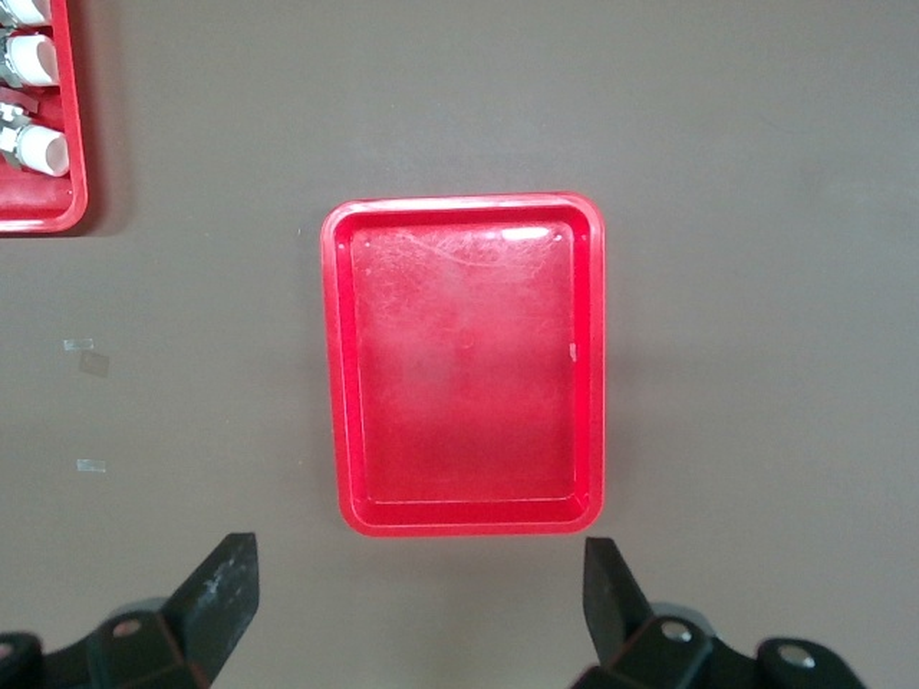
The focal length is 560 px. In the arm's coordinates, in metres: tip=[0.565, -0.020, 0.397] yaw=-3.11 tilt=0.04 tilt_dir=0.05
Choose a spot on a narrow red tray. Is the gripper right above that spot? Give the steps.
Narrow red tray: pixel (467, 208)
Where the gripper would land: (464, 359)
Offset right in the image ≈ 0.006 m
Offset up in the image ≈ 0.146 m
Image right, in the arm's axes = (cos(yaw), sin(yaw)) = (cos(-3.11), sin(-3.11)) = (-1.000, -0.032)
Image up, in the arm's axes = (-sin(yaw), cos(yaw)) = (0.032, -1.000)
Move = offset right × image right + offset up × image up = 0.006 × (-1.000, -0.032) + 0.146 × (0.032, -1.000) = (-0.001, -0.146) m
New position = tip + move = (0.565, -0.020) + (-0.001, -0.146) = (0.564, -0.166) m
Length of the move = √((-0.001)² + (-0.146)²) = 0.146 m
Lined up (within 0.02 m)? 0.146 ≥ 0.02, so no
